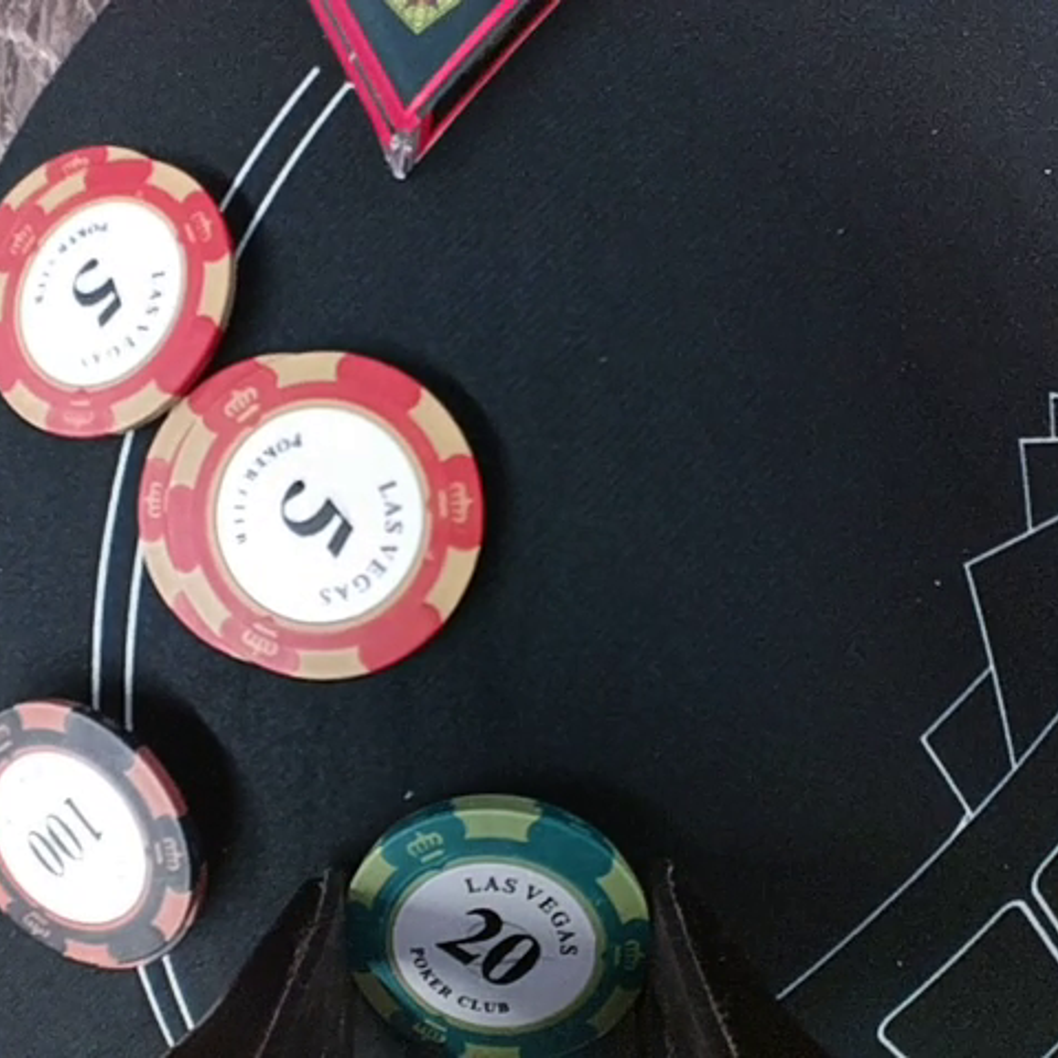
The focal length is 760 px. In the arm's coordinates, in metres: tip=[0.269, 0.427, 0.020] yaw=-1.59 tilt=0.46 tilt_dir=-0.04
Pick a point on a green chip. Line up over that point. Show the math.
Green chip: pixel (501, 915)
Where the gripper would land: (495, 913)
Error right in the picture ≈ 0.001 m
Error up in the picture ≈ 0.004 m
Picture right, in the arm's axes = (cos(yaw), sin(yaw)) = (cos(-1.59), sin(-1.59)) = (-0.019, -1.000)
Picture up, in the arm's axes = (-sin(yaw), cos(yaw)) = (1.000, -0.019)
Move = error right * picture right + error up * picture up = 0.001 * (-0.019, -1.000) + 0.004 * (1.000, -0.019) = (0.004, -0.001) m
Goal = tip + move = (0.269, 0.427) + (0.004, -0.001) = (0.273, 0.426) m
Distance to move = sqrt(0.004^2 + (-0.001)^2) = 0.004 m
Already lined up (within 0.02 m)? 0.004 < 0.02, so yes
